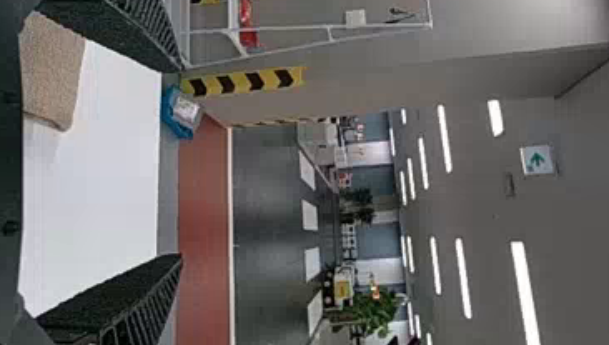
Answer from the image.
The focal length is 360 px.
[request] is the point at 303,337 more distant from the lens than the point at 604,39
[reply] Yes.
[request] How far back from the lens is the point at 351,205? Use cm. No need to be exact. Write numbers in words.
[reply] One thousand five hundred thirty-five centimetres.
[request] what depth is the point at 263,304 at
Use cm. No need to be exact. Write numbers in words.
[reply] Three hundred ninety-three centimetres.
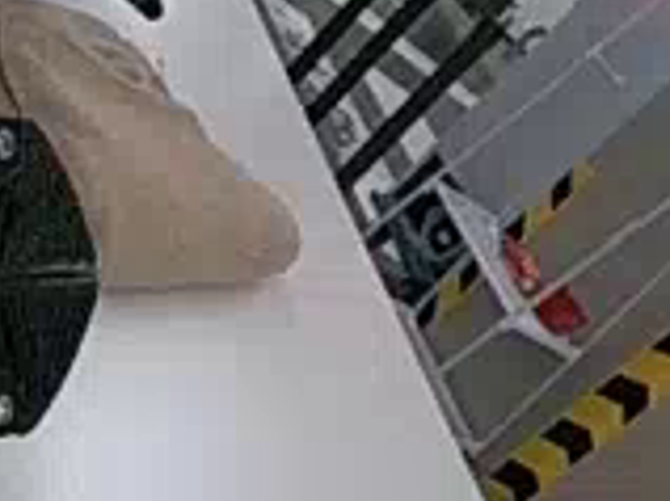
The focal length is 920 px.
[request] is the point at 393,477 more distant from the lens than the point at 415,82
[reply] No.
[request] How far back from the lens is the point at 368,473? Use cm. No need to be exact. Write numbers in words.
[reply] Fifty centimetres.
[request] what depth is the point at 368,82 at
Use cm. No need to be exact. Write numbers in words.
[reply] Five hundred fifteen centimetres.
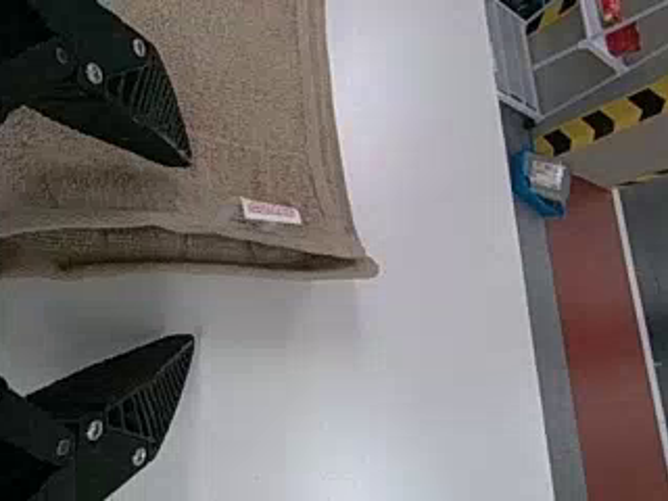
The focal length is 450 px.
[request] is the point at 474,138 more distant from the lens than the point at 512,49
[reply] No.
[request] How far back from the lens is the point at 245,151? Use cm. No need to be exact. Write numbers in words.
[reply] Twenty-four centimetres.
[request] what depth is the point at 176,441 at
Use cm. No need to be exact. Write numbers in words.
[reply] Nineteen centimetres.
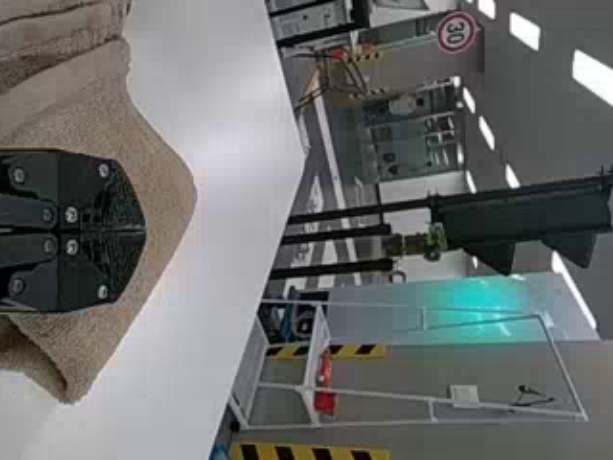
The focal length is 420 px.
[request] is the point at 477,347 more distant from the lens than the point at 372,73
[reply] No.
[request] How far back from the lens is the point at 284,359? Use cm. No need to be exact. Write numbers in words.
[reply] Two hundred forty-nine centimetres.
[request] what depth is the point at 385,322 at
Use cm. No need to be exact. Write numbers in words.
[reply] Two hundred fifty-two centimetres.
